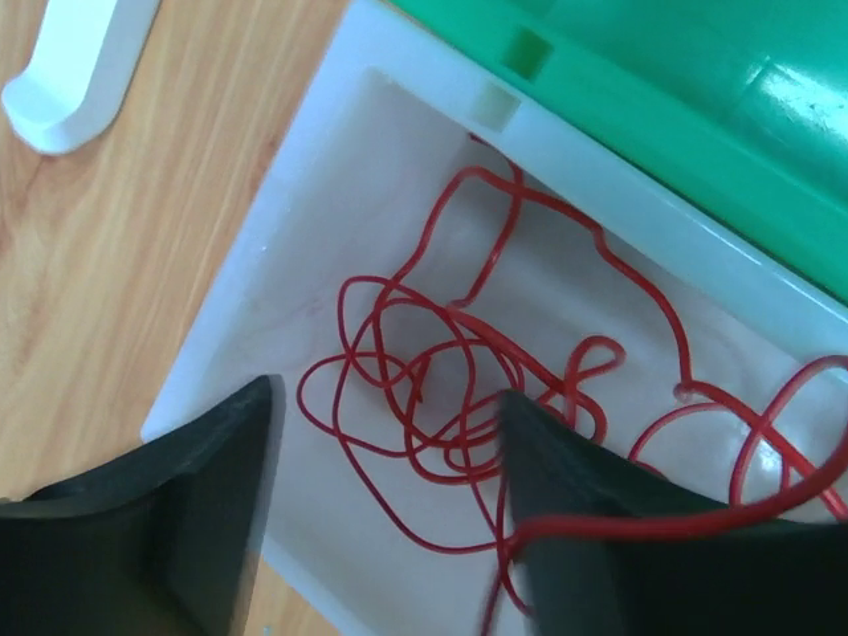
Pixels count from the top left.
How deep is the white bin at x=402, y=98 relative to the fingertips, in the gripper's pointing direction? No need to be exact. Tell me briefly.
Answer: Roughly 0.02 m ahead of the tips.
